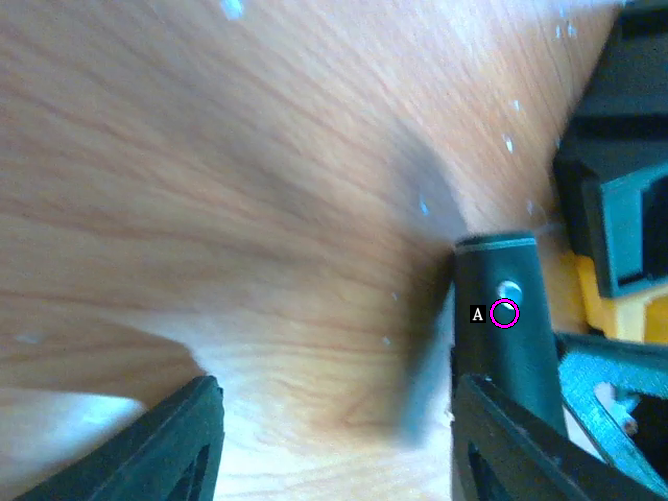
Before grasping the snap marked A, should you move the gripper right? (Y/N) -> Y
